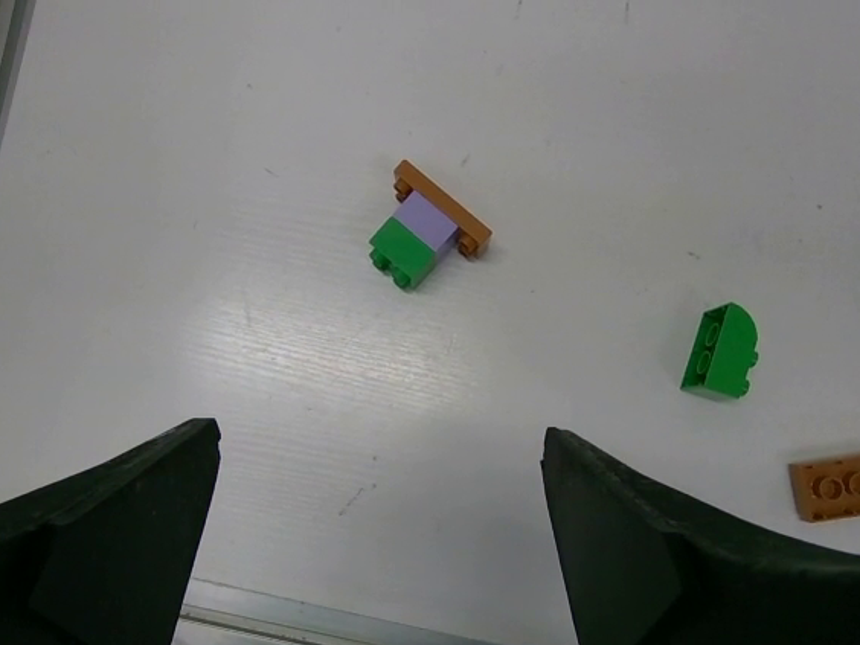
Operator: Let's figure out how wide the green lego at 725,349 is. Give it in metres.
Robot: Maybe 0.032 m.
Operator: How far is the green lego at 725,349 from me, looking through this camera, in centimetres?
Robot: 30.8 cm.
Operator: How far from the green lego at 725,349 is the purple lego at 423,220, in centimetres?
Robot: It's about 17.1 cm.
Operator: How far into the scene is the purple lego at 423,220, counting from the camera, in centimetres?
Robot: It's about 32.1 cm away.
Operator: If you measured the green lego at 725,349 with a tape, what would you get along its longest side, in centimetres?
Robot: It's about 4.9 cm long.
